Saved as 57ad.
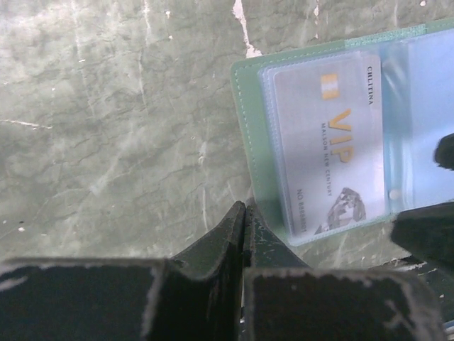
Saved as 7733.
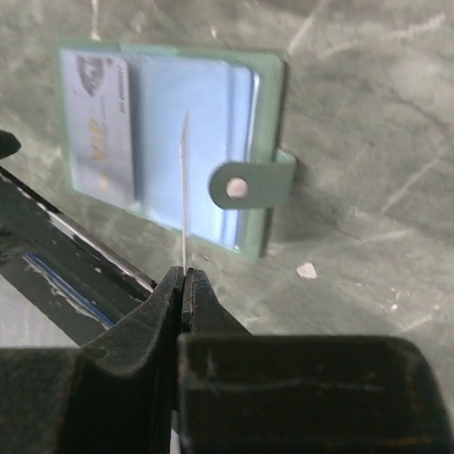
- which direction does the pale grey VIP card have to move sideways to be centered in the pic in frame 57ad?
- Left.
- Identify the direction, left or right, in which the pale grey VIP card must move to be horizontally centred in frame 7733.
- Right.
